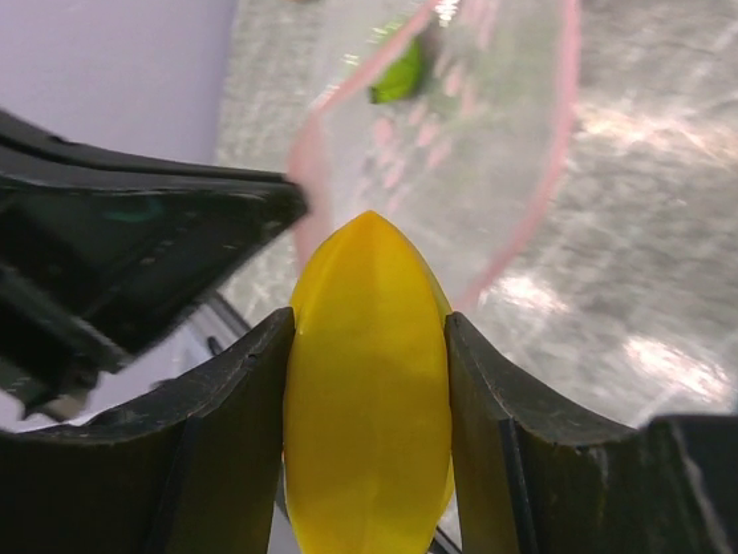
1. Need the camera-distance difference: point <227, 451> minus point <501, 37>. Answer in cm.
-26.2 centimeters
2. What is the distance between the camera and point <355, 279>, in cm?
13.0 centimeters
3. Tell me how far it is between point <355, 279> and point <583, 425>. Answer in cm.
7.1 centimeters
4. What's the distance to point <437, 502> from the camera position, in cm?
12.8 centimeters
